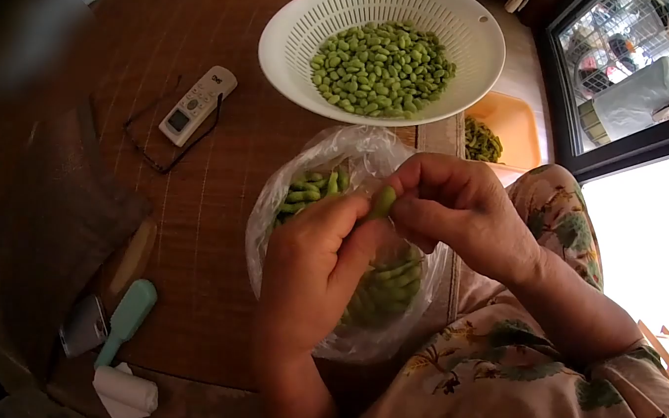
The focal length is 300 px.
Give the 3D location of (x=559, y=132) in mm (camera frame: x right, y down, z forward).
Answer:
(795, -325, 859)

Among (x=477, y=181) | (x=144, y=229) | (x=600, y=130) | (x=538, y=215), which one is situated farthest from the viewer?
(x=600, y=130)

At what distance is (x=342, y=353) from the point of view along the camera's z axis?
0.971ft

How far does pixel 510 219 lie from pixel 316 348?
23.9cm

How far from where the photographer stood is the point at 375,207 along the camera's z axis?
0.213m

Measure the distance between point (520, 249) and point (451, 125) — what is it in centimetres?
24.7

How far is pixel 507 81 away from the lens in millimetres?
1002

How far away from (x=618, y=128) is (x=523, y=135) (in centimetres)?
56.4

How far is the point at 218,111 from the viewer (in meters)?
0.385

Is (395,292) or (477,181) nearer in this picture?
(477,181)

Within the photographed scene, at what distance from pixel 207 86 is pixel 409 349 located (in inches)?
18.01

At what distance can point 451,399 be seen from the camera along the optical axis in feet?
0.707

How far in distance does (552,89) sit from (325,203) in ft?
3.846

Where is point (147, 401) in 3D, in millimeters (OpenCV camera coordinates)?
(-270, 236, 290)

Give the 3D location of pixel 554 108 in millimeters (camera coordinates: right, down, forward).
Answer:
(794, -427, 878)

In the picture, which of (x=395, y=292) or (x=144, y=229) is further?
(x=144, y=229)

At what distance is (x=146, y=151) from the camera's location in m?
0.395

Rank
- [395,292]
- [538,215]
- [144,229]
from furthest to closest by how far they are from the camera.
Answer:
[538,215], [144,229], [395,292]

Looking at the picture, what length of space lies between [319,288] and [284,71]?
0.811 ft

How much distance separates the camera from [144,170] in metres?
0.388

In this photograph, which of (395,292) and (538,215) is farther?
(538,215)

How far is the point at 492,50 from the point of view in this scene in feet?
1.001

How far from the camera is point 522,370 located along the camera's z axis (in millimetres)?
194
